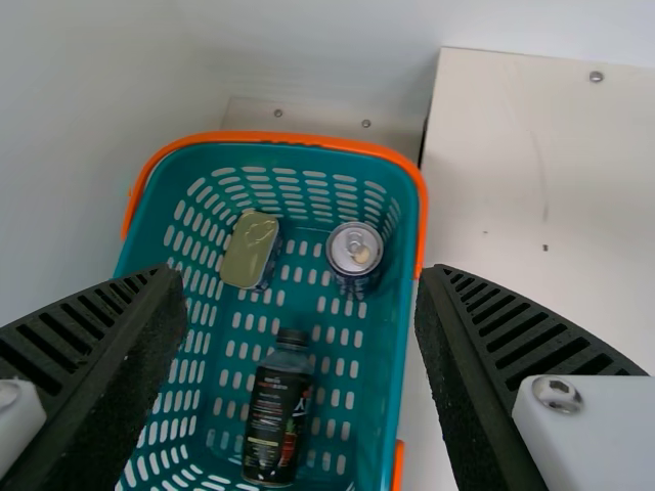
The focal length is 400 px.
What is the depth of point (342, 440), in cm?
47.6
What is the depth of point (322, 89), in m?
0.573
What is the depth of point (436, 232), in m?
0.397
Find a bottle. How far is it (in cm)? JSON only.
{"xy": [276, 414], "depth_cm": 42.6}
